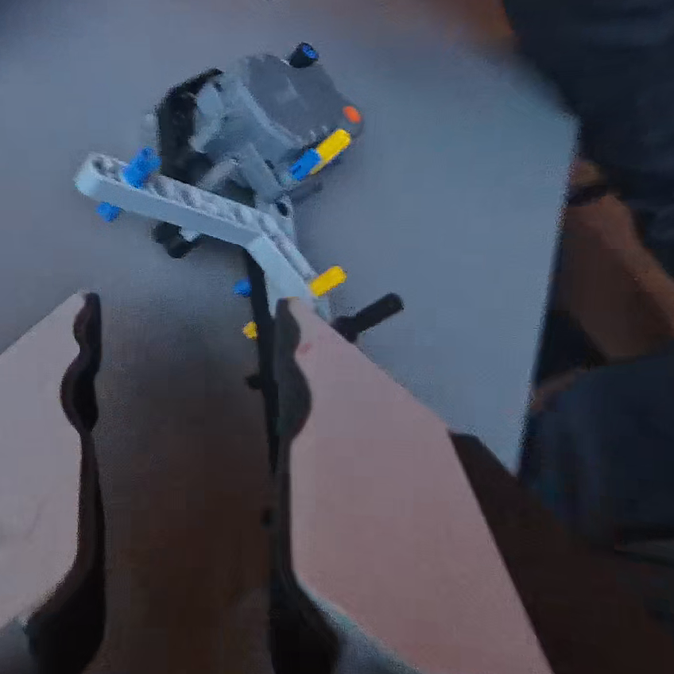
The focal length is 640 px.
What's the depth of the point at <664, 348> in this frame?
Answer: 370mm
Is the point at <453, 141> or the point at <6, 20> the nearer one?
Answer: the point at <6, 20>
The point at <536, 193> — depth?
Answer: 348mm
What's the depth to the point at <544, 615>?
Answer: 74mm
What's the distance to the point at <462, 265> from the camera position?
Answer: 289mm
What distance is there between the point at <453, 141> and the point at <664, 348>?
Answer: 155mm
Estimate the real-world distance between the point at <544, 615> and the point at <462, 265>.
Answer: 224mm
